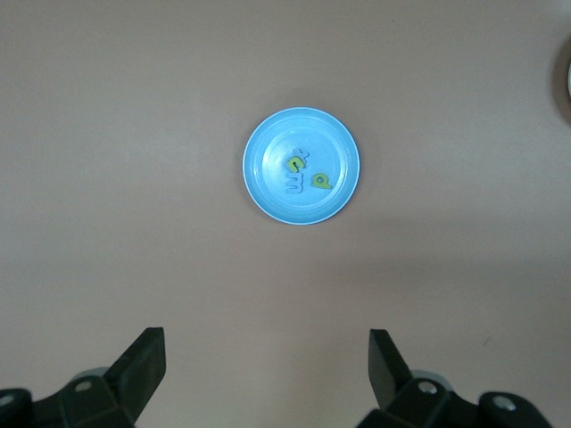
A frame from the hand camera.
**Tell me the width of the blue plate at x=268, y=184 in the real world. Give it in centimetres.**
Around 20.0 cm across.

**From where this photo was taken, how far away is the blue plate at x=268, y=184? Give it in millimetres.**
Depth: 613 mm.

